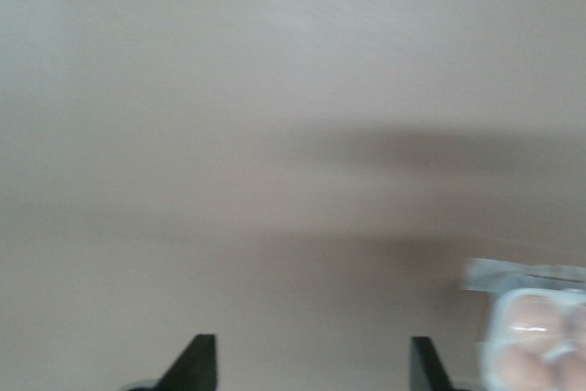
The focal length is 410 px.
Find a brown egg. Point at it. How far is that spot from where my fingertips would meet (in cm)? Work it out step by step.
Where the fingertips would meet: pixel (314, 351), depth ≈ 16.4 cm
Brown egg: pixel (521, 371), depth ≈ 33.1 cm
Ahead = object depth - fingertip depth = 33.1 - 16.4 = 16.7 cm
Right of the fingertips ≈ 15.8 cm
Down from the fingertips ≈ 8.0 cm
Total distance = sqrt(ahead^2 + right^2 + down^2) = sqrt(16.7^2 + 15.8^2 + 8.0^2) = 24.3 cm
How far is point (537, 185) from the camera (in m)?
0.32
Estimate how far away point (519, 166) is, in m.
0.32
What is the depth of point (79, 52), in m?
0.33
